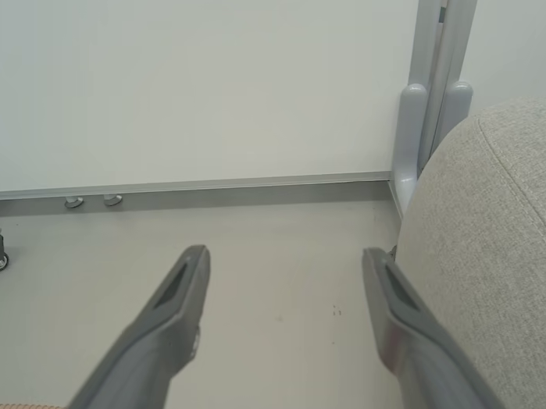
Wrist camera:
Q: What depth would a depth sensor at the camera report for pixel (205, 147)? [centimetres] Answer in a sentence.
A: The camera's distance to pixel (205, 147) comes out to 64 centimetres.
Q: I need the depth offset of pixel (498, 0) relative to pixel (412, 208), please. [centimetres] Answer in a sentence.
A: Depth-wise, pixel (498, 0) exceeds pixel (412, 208) by 13 centimetres.
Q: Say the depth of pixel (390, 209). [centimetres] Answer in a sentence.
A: The camera is separated from pixel (390, 209) by 68 centimetres.
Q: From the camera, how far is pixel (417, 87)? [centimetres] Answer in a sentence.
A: Pixel (417, 87) lies at roughly 56 centimetres from the camera.
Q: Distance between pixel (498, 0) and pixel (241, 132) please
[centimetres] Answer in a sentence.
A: The 3D distance between pixel (498, 0) and pixel (241, 132) comes to 39 centimetres.
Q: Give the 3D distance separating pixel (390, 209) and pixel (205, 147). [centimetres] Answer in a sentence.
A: Pixel (205, 147) lies at a distance from pixel (390, 209) of about 34 centimetres.
